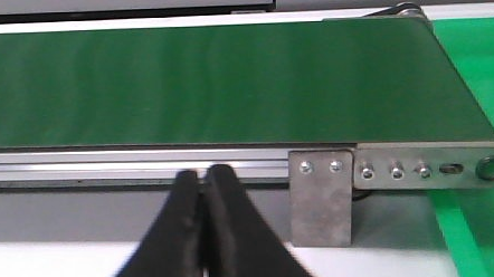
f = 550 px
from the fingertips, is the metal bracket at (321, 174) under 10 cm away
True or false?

False.

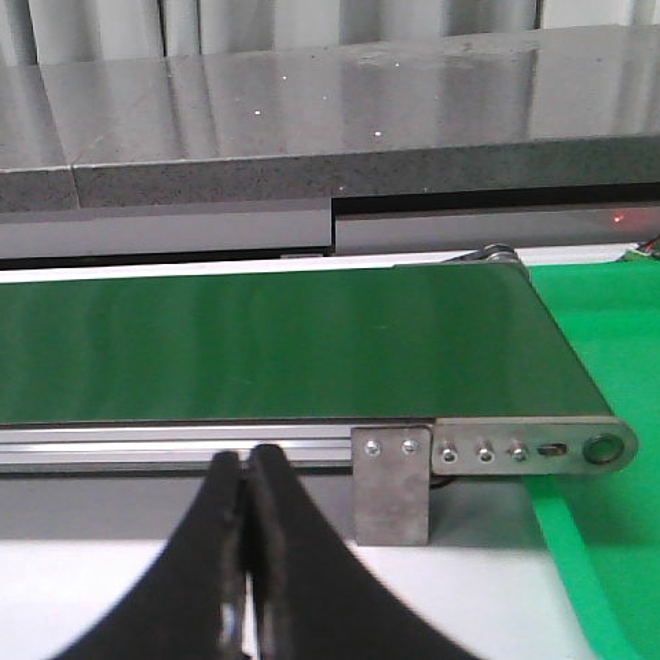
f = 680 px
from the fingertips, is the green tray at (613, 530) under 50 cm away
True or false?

True.

